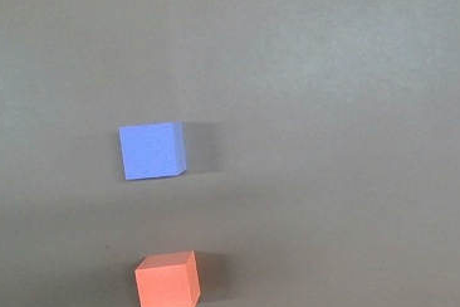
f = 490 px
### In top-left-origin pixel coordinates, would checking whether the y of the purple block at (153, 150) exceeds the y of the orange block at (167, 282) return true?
no

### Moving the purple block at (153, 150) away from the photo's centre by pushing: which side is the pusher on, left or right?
right

